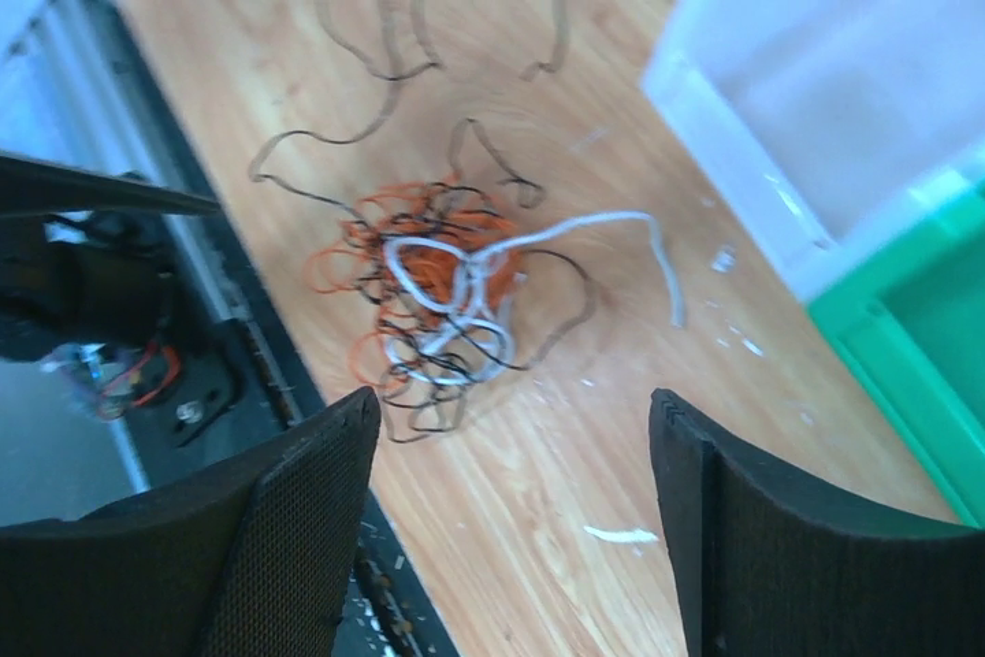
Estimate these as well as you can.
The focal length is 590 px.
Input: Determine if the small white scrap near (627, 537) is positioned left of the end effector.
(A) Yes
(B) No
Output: (B) No
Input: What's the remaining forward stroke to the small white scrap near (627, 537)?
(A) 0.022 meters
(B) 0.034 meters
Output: (A) 0.022 meters
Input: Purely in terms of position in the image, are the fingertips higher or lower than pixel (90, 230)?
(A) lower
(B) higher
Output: (A) lower
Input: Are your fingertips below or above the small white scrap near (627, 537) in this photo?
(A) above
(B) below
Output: (A) above
